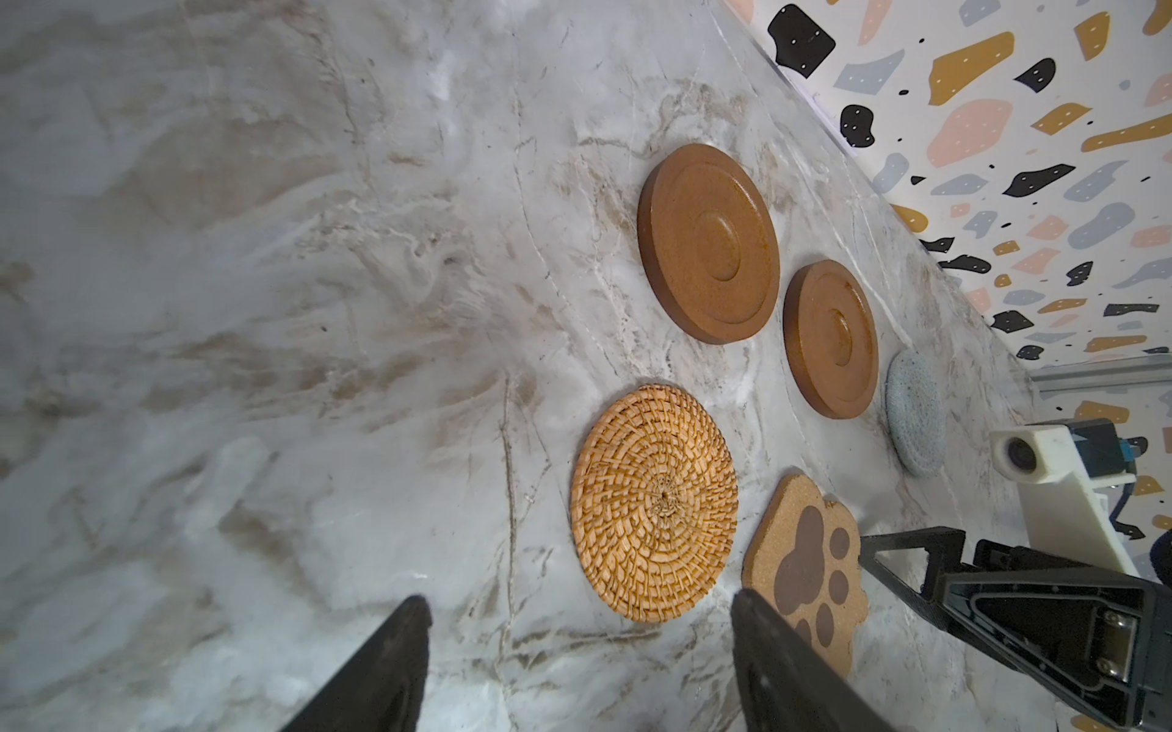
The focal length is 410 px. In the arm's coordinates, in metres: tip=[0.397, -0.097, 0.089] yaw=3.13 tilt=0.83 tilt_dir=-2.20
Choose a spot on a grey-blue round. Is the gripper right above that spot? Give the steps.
Grey-blue round: at (917, 412)
Where the gripper would land: (474, 551)
Error right in the picture ≈ 0.388 m
Error up in the picture ≈ 0.071 m
Picture right, in the arm's axes = (cos(yaw), sin(yaw)) = (cos(3.13), sin(3.13)) = (-1.000, 0.012)
Picture up, in the arm's axes = (-sin(yaw), cos(yaw)) = (-0.012, -1.000)
Move = error right × picture right + error up × picture up = 0.388 × (-1.000, 0.012) + 0.071 × (-0.012, -1.000) = (-0.389, -0.066) m
New position = tip + move = (0.397, -0.097) + (-0.389, -0.066) = (0.008, -0.163) m
Length of the move = √((-0.389)² + (-0.066)²) = 0.395 m
Lined up (within 0.02 m)? 0.395 ≥ 0.02, so no
